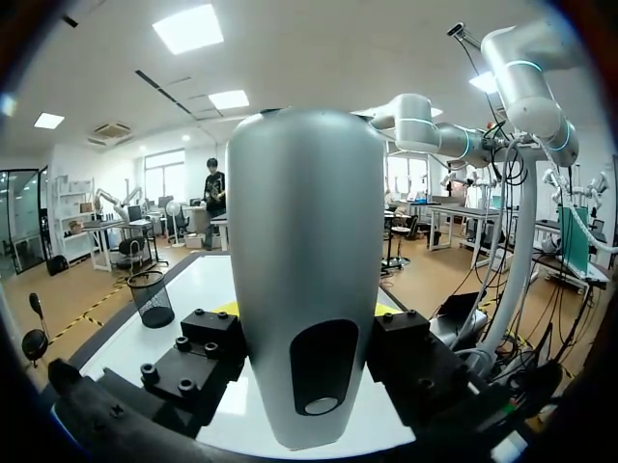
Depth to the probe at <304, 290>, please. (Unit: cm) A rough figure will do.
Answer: 6 cm
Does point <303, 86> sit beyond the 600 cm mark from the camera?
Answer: no
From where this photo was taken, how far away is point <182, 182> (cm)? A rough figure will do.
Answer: 487 cm
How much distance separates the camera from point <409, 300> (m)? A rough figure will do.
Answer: 1.66 m
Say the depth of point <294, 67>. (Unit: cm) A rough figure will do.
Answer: 202 cm
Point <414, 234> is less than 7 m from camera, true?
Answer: yes
